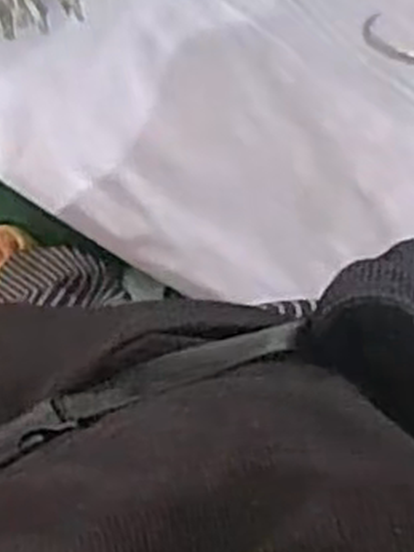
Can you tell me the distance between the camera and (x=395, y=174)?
691mm

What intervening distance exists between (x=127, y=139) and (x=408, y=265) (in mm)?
272

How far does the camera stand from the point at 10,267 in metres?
1.278

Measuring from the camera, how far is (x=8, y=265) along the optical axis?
1278 millimetres

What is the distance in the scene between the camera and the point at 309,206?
693mm

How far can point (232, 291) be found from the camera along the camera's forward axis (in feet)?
2.281

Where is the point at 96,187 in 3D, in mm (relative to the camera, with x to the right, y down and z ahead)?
(-79, -63, 685)

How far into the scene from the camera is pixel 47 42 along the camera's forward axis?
65.6 cm

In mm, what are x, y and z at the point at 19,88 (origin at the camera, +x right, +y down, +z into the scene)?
(-131, -131, 670)

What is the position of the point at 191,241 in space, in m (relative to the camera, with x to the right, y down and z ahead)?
(-0.012, -0.024, 0.691)

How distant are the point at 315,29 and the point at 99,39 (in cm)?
14.8

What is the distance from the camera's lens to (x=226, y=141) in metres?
0.686

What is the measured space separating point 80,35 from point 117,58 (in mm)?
29

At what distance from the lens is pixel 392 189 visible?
692 mm

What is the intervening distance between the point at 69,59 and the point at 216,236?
0.525 feet

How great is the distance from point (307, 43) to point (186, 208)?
0.140 meters

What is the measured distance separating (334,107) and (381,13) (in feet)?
0.225

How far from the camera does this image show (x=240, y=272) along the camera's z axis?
696mm
